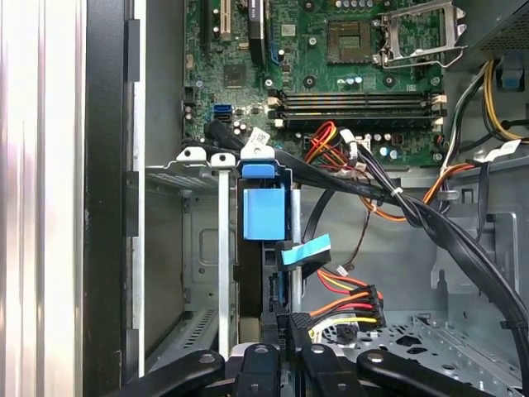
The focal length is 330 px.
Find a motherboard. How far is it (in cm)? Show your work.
Position in the image: (279, 66)
Edges: (185, 83), (442, 83)
Span in the image = 442 − 185 = 257 px
Actual span ≈ 24.5 cm
Depth = focal length × actual span / span in the image = 330 × 24.5 / 257 = 31.5 cm
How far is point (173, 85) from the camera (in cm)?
27.3
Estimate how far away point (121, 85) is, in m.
0.155
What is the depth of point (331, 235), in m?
0.322
